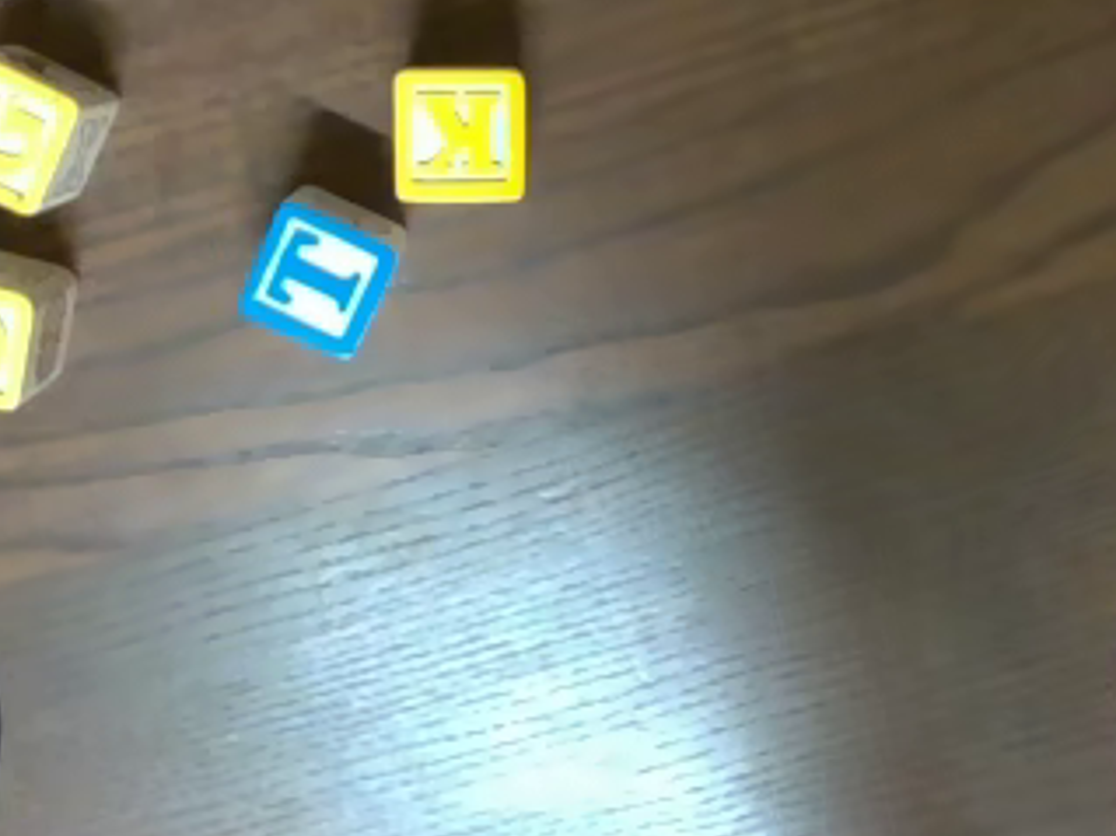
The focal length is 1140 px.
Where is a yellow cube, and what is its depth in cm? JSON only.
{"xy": [463, 110], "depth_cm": 26.3}
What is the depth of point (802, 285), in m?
0.304
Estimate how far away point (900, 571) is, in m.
0.322
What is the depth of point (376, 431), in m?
0.309
